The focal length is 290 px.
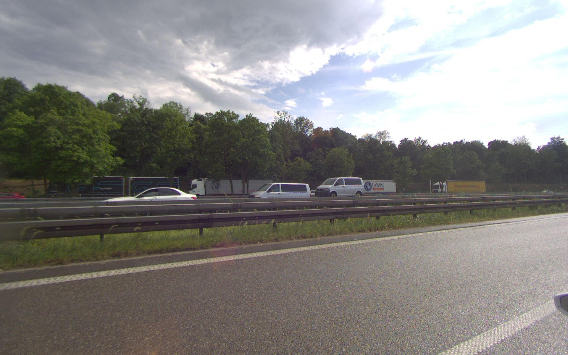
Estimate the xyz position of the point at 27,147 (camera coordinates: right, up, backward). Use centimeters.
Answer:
(-2494, 298, -2802)

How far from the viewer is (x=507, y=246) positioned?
663 cm

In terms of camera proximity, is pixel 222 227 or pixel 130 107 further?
pixel 130 107

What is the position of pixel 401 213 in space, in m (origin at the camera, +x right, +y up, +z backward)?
(4.39, -1.25, -11.11)

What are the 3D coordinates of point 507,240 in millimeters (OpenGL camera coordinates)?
(5620, -1494, -7411)

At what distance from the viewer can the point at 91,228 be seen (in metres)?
5.60

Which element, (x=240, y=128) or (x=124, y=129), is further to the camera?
(x=124, y=129)

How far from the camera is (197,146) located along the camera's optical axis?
58.6 m

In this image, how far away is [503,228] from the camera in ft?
30.2

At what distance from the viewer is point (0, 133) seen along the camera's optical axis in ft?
90.6

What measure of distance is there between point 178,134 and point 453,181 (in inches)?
2889

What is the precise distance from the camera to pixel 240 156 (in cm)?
3842

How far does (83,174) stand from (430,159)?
194 feet

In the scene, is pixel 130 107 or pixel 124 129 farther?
pixel 130 107

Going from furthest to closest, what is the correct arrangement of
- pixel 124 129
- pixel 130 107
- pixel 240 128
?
pixel 130 107
pixel 124 129
pixel 240 128

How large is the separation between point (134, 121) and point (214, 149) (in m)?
25.3

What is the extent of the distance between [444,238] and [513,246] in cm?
143

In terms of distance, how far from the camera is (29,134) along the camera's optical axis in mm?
27744

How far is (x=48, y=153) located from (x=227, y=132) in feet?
61.5

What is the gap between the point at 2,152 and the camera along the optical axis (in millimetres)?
26995

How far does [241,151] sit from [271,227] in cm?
3124

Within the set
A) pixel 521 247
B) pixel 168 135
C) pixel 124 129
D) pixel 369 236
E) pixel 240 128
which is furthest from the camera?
pixel 124 129

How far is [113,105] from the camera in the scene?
218 feet
